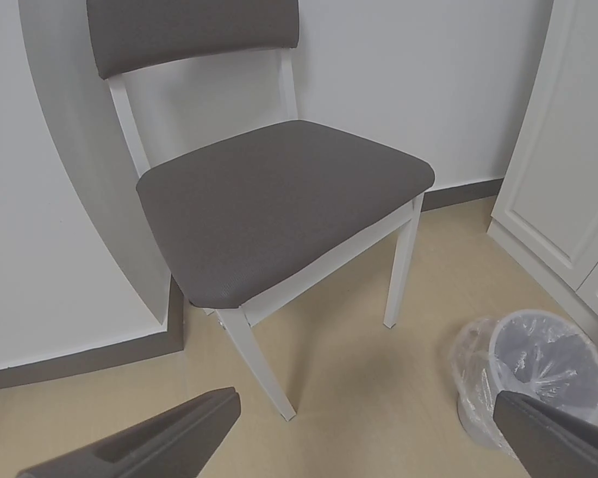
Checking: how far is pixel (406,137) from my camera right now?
83.3cm, roughly.
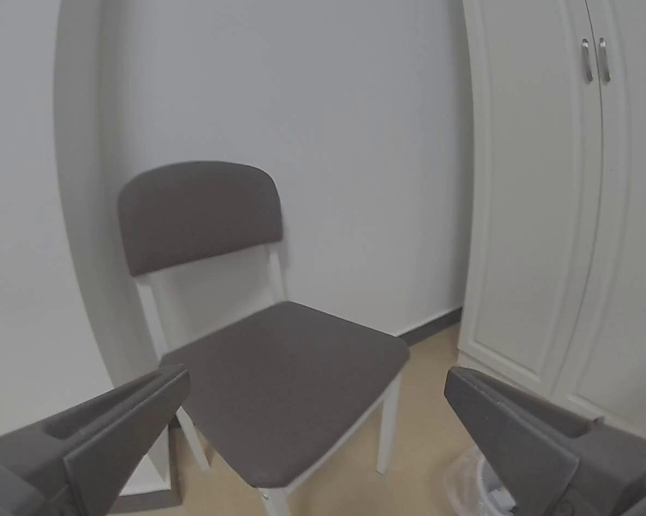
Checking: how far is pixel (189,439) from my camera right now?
62.0cm, roughly.
